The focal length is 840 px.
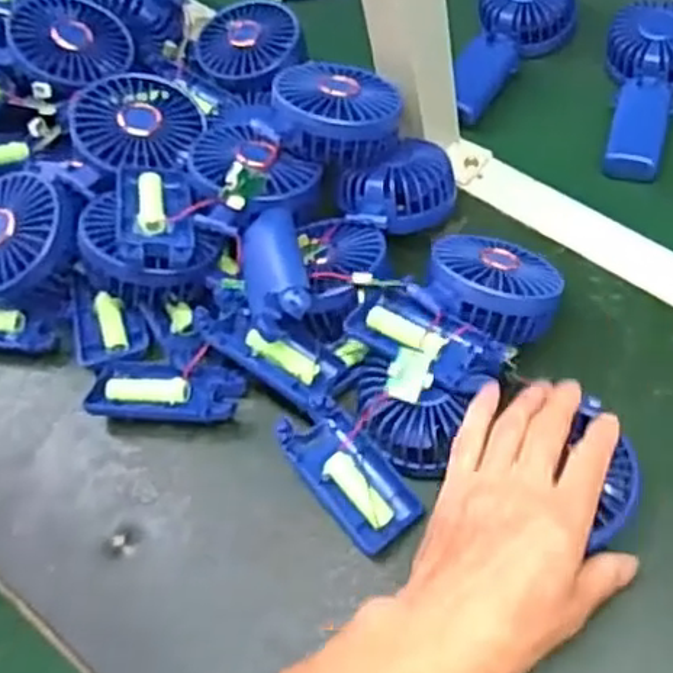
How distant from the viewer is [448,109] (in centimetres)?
62.6

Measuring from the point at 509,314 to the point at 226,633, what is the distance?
24.1cm

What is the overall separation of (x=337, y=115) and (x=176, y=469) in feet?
0.82

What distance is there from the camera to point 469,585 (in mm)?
387

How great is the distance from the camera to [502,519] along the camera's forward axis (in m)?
0.40

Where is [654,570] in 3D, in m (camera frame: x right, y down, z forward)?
(0.184, 0.134, 0.458)

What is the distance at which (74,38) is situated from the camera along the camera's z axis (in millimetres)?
701

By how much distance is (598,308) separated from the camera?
1.841 feet

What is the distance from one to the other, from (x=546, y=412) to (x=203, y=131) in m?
0.33

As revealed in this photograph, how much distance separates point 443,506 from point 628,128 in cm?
36.8

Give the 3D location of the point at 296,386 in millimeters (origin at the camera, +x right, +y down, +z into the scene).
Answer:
(-19, 30, 525)

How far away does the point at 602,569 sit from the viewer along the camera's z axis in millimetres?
434

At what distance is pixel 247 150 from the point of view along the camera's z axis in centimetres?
58.9

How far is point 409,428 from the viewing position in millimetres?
490

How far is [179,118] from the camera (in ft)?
2.06

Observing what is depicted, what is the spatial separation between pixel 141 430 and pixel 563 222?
12.80 inches

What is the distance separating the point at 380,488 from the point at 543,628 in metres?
0.14

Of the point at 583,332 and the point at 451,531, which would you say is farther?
the point at 583,332

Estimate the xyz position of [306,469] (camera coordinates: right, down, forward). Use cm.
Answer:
(-1.2, 7.6, 49.8)
